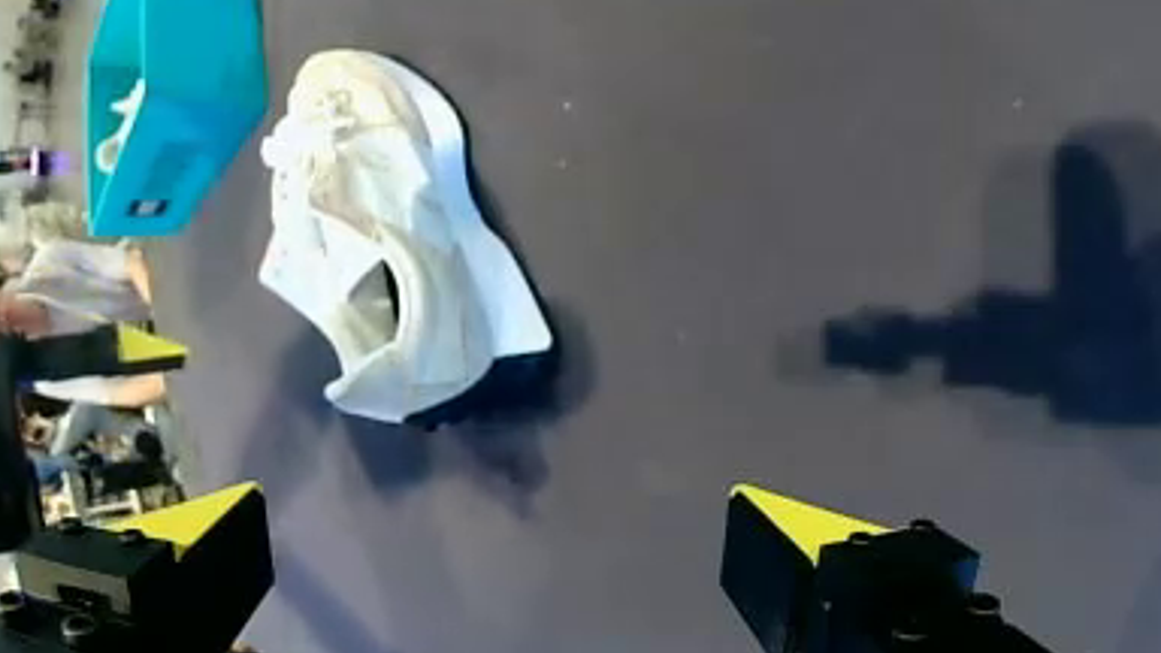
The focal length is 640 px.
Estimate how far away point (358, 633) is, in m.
0.56
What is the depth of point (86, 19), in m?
5.75
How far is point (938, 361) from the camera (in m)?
0.22
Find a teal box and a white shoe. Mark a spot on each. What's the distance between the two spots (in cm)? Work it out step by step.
Teal box: pixel (176, 34), depth ≈ 55.6 cm
White shoe: pixel (385, 255), depth ≈ 33.7 cm
Offset across the image ≈ 35.0 cm
Depth offset = 55.6 - 33.7 = 21.9 cm
Total distance = sqrt(offset across the image^2 + depth offset^2) = sqrt(35.0^2 + 21.9^2) = 41.3 cm
